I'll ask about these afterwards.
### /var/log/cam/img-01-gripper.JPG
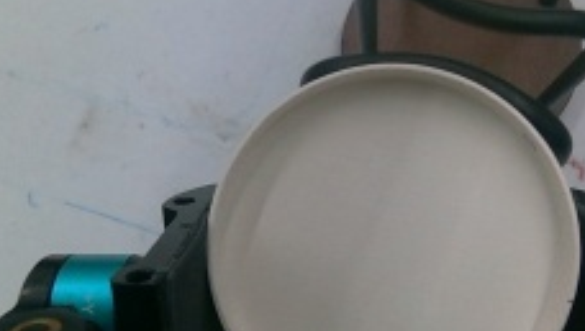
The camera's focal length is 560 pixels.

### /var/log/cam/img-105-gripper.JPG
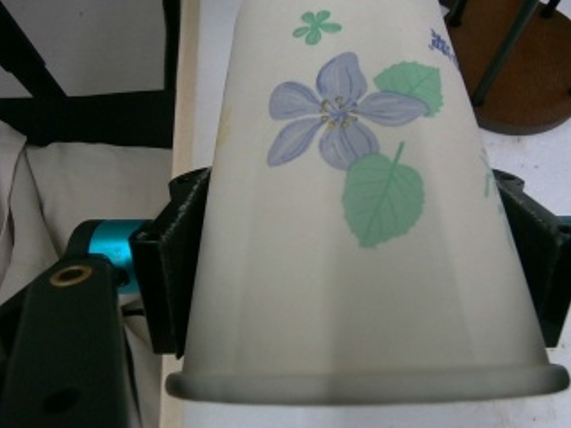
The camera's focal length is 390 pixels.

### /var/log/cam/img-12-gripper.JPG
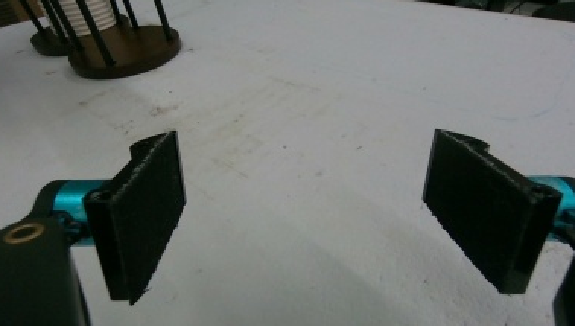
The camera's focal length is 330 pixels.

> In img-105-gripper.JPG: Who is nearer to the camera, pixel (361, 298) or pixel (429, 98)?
pixel (361, 298)
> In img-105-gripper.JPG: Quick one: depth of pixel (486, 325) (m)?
approximately 0.06 m
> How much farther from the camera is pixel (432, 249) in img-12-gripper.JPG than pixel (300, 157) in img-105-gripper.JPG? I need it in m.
0.06 m
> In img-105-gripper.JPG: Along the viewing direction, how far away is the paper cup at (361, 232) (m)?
approximately 0.07 m
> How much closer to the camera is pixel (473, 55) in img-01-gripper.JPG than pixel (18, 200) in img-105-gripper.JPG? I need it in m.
0.14 m
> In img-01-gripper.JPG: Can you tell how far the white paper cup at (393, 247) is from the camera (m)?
approximately 0.07 m
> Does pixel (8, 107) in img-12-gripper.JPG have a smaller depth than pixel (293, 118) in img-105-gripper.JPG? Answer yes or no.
no
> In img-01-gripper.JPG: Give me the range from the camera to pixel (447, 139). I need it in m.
approximately 0.07 m
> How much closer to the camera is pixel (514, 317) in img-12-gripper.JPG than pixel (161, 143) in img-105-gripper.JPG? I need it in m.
0.35 m
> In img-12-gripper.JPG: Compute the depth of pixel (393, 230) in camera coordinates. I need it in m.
approximately 0.15 m
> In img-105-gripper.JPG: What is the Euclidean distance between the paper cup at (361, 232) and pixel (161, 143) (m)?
approximately 0.44 m
